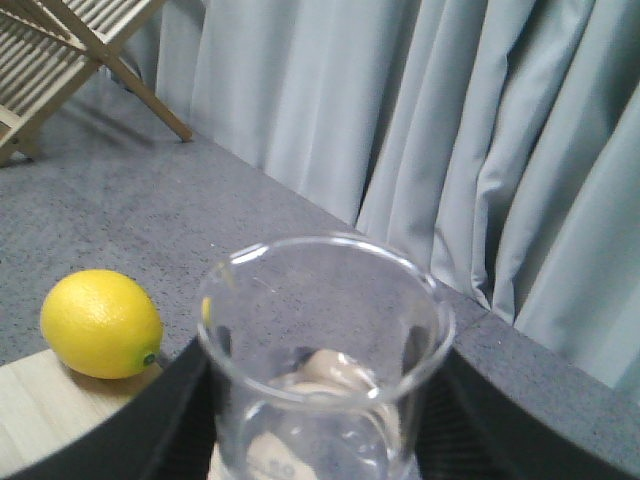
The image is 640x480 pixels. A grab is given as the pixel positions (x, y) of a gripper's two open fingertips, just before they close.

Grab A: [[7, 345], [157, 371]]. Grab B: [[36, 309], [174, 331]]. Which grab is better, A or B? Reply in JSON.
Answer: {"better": "B", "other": "slips"}

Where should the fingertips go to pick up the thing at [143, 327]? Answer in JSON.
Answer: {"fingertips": [[39, 307], [170, 341]]}

